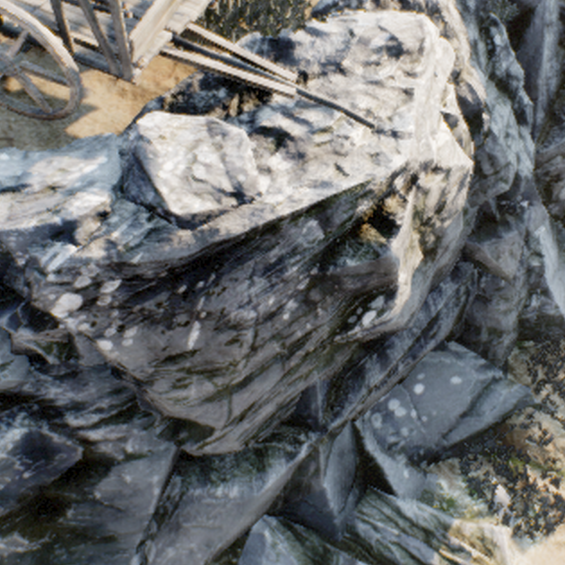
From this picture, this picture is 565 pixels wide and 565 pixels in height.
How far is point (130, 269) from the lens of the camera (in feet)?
14.8

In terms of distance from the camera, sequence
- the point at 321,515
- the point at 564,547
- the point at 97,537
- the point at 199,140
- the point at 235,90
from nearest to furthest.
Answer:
the point at 199,140 → the point at 235,90 → the point at 97,537 → the point at 321,515 → the point at 564,547

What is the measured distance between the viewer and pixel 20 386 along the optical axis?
5500 mm

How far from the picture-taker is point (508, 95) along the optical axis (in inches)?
318

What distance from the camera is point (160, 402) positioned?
595 centimetres

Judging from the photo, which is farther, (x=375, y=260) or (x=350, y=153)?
(x=375, y=260)

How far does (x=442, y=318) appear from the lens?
9374 mm

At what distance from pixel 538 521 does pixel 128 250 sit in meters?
9.68

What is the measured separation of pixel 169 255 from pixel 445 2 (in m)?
4.74

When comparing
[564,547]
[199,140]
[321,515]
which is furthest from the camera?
[564,547]

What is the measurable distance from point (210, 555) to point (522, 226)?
6.47m

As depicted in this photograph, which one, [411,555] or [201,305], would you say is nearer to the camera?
[201,305]

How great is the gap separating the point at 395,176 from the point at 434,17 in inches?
112

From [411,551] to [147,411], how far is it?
5904mm

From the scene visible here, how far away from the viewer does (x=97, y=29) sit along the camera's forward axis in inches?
165

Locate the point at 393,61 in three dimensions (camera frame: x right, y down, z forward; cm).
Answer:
(108, -216, 523)

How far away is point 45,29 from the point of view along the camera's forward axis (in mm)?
4374

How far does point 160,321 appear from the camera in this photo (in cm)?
499

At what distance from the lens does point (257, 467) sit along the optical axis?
8.02 metres

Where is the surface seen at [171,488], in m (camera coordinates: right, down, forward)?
(-1.23, 2.37, 7.78)

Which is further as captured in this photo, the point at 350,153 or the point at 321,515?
the point at 321,515

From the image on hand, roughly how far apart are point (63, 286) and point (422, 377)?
7325mm

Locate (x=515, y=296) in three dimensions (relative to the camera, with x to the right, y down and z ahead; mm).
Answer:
(4307, 255, 10203)
